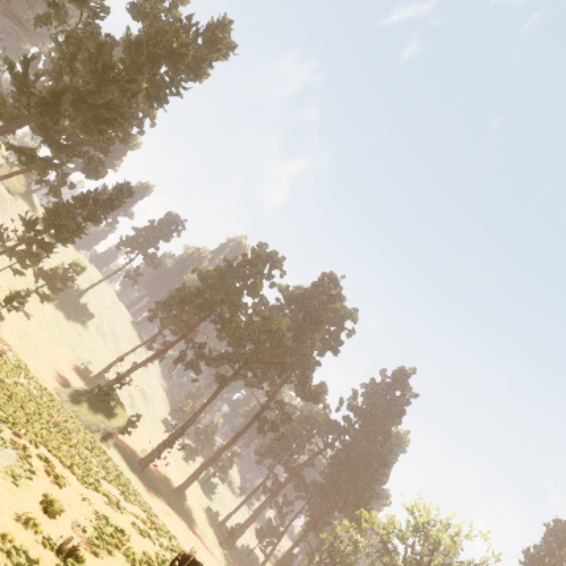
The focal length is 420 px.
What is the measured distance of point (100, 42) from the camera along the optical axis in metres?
35.7

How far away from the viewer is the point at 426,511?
5698 cm

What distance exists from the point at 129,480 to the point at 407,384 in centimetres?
5569

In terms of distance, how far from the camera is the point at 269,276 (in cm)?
5790

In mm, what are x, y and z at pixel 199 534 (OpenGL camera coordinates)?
(-10161, -31039, -52187)

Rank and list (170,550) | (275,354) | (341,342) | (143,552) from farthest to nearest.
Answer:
(341,342), (275,354), (170,550), (143,552)

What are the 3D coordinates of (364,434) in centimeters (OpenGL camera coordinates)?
(1422, -2627, -7287)

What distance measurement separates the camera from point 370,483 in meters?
66.1

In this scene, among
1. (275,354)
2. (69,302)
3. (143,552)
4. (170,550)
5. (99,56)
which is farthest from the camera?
(69,302)

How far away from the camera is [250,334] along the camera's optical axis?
2304 inches

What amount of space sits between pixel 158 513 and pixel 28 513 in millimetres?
29094

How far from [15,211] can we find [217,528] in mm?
59747

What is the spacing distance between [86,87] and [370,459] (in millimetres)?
62698

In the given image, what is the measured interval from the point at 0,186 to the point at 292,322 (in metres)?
50.2

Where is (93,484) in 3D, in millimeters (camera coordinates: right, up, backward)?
(-7141, -7621, -16032)

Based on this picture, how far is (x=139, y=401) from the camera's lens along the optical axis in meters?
76.1

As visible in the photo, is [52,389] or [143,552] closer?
[143,552]

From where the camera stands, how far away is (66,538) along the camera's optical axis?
34.5 feet

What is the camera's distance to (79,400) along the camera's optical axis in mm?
37291

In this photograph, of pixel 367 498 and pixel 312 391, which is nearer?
pixel 312 391

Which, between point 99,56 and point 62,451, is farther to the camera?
point 99,56

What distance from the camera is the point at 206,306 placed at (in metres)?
51.5

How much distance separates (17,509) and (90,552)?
2.41 meters
